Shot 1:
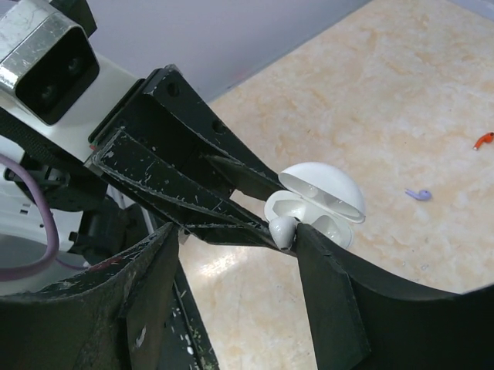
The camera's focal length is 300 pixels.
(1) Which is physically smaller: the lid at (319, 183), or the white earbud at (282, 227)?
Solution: white earbud
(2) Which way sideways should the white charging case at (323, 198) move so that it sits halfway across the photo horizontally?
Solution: left
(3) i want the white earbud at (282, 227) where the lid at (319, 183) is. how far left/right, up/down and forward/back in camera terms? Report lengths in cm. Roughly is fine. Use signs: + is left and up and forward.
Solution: -2, 2, 0
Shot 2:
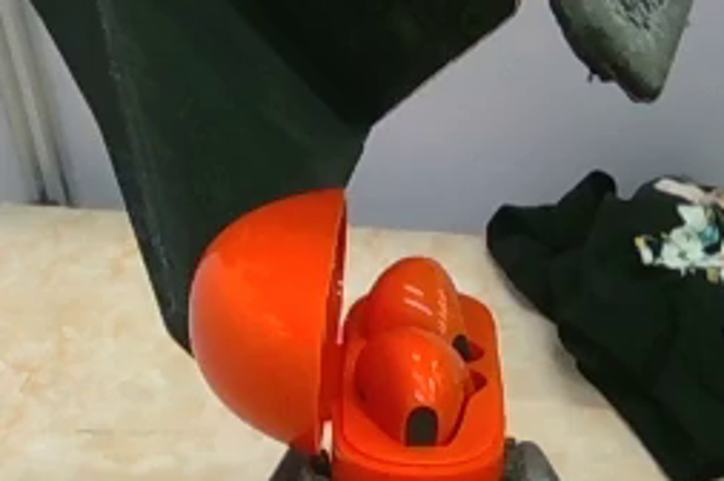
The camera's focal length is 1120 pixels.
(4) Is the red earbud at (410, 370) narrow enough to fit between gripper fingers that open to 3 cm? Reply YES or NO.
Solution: YES
